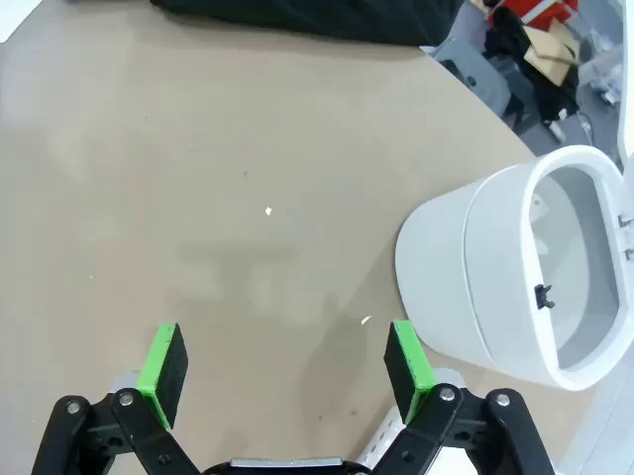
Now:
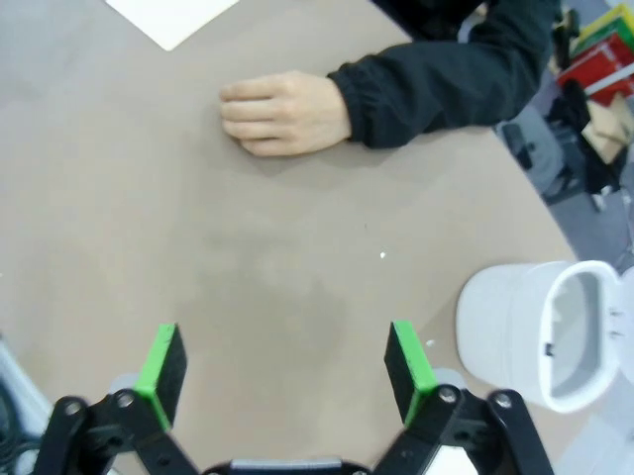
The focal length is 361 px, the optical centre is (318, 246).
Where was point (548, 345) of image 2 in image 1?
[538, 290]
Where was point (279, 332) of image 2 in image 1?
[149, 342]
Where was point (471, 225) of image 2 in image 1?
[392, 147]
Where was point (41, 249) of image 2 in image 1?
out of view
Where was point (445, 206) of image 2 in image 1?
[349, 129]
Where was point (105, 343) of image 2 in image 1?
out of view
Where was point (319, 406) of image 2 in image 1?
[229, 433]
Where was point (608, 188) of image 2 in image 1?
[565, 111]
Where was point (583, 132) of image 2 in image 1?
[526, 57]
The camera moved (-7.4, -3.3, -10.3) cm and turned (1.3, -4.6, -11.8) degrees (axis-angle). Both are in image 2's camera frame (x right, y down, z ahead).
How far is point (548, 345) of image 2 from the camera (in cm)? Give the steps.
Same point in image 1: (538, 290)
Lens distortion: too large to triangulate
Depth ~ 24.3 cm
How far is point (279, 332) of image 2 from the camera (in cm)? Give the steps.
Same point in image 1: (149, 342)
Lens distortion: too large to triangulate
Depth ~ 33.7 cm
